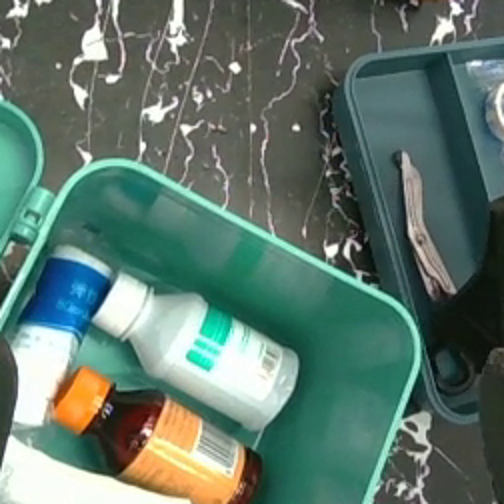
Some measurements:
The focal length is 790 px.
(1) Which is it in the photo: is the orange cap @ 87,391 to the left or to the right of the white bottle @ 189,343?
(A) right
(B) left
Solution: B
(2) Check this for me: is the white bottle wider than 80 millimetres?
(A) No
(B) Yes
Solution: A
